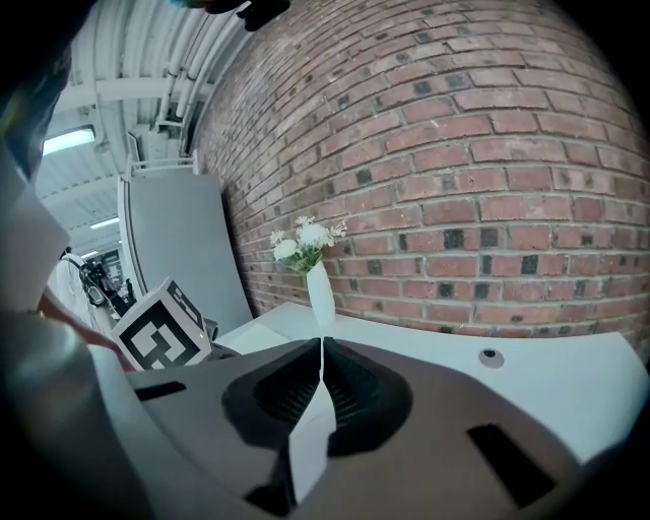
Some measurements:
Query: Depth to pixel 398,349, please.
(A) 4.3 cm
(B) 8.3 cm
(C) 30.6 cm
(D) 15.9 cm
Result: C
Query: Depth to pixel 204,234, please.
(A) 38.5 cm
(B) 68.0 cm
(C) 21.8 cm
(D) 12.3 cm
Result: B
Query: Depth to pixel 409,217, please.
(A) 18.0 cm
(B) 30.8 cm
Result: B
